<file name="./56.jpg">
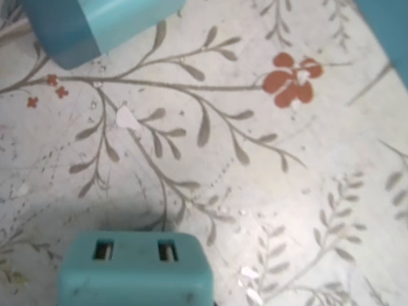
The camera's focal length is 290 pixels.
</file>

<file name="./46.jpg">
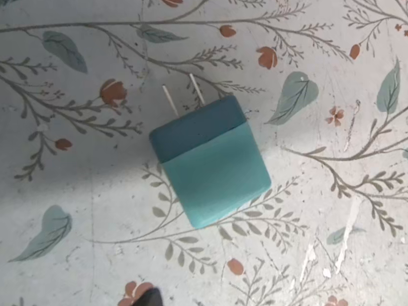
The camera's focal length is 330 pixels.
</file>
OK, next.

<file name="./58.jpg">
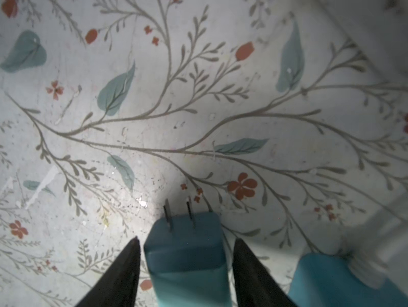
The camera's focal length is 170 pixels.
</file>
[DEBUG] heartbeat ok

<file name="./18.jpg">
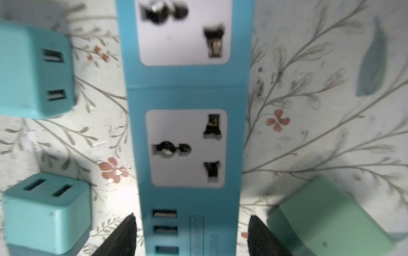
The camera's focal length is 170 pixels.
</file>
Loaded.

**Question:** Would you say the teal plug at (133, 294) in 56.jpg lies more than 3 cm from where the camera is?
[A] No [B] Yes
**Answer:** [B]

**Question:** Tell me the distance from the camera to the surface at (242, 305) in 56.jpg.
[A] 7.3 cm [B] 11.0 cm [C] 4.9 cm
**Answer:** [B]

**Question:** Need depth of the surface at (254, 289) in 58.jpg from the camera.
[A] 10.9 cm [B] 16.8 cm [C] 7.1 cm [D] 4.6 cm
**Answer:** [C]

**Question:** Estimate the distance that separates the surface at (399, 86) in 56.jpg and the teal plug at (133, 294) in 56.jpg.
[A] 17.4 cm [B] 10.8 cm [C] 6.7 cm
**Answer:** [B]

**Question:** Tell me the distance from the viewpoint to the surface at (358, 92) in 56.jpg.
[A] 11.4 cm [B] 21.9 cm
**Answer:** [A]

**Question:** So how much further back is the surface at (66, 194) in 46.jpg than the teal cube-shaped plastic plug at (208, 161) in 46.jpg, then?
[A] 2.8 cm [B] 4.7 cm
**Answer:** [A]

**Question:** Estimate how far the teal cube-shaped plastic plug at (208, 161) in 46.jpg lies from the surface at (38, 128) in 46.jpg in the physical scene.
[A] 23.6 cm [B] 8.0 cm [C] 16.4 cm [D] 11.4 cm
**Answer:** [B]

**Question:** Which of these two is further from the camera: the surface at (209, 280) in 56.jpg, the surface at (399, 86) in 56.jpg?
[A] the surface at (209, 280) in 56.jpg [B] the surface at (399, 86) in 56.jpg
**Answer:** [B]

